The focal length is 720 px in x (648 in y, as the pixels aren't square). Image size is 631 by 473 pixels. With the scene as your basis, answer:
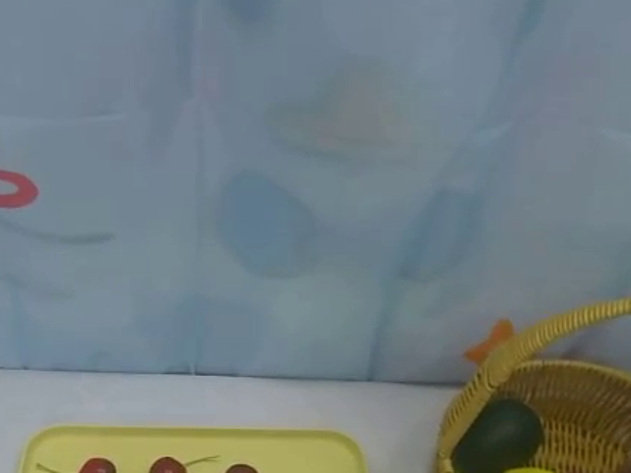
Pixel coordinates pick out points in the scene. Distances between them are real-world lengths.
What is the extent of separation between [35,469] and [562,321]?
444mm

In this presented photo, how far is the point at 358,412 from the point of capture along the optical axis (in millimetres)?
706

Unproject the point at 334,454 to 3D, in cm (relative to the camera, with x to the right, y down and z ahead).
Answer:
(1.9, 21.7, 63.4)

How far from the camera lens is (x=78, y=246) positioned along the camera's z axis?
0.60 metres

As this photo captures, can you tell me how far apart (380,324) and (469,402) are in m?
0.16

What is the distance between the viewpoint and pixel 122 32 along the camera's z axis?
50.0 cm

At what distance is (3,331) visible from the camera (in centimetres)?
65.7

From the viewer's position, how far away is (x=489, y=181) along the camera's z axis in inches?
22.69

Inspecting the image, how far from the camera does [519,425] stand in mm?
630

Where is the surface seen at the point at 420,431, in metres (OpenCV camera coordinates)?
(0.101, 0.207, 0.689)

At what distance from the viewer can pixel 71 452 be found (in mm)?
602

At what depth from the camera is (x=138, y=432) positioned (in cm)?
63.6

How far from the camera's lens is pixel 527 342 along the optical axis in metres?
0.48

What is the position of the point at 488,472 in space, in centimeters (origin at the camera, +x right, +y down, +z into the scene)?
(14.8, 22.4, 61.6)
